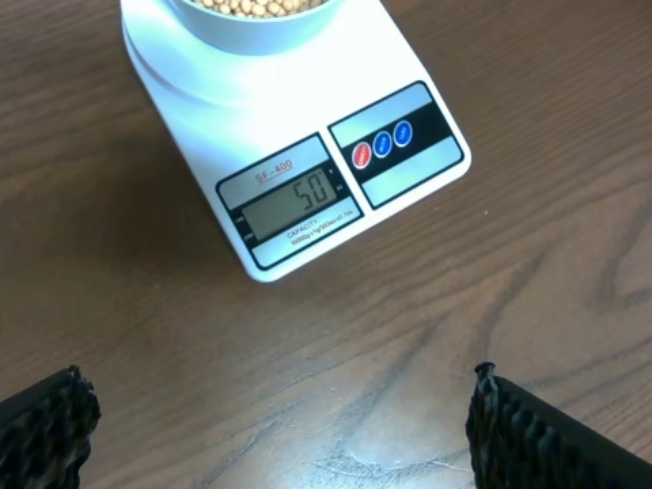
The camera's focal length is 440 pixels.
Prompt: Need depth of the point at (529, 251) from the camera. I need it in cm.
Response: 28.4 centimeters

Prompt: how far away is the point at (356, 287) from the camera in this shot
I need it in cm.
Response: 26.2 centimeters

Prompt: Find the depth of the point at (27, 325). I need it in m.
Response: 0.228 meters

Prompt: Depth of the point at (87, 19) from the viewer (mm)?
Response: 267 millimeters

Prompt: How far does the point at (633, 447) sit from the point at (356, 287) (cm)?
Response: 18.6 centimeters

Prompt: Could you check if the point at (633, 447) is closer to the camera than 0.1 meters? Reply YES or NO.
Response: NO

